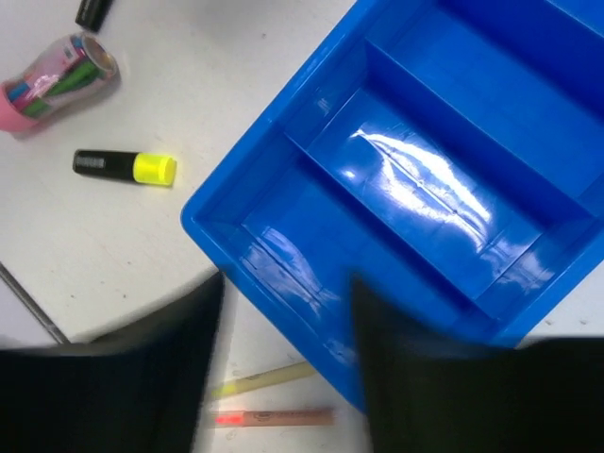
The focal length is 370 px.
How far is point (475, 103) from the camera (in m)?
0.28
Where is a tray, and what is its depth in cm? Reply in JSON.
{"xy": [427, 159], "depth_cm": 28.8}
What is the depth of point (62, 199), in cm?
36.8
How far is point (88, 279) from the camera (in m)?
0.36
